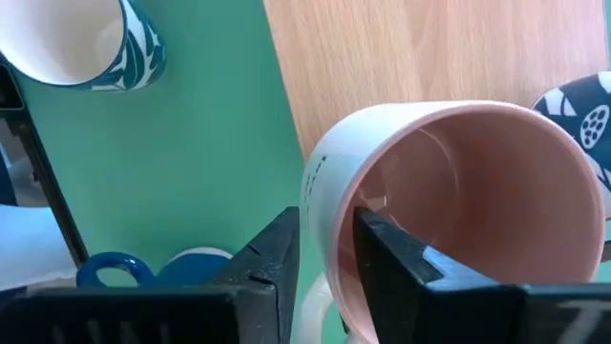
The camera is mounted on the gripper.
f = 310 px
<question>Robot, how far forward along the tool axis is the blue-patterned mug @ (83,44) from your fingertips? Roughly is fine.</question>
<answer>roughly 19 centimetres</answer>
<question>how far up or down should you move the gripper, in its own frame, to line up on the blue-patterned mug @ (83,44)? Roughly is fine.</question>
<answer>7 centimetres up</answer>
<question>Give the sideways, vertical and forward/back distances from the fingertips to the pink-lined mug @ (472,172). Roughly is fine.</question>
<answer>8 centimetres right, 0 centimetres up, 5 centimetres forward</answer>
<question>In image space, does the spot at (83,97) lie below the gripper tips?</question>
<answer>no</answer>
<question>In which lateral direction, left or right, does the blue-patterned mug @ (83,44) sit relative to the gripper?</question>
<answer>left</answer>
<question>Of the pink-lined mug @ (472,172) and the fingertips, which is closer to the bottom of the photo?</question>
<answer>the fingertips</answer>
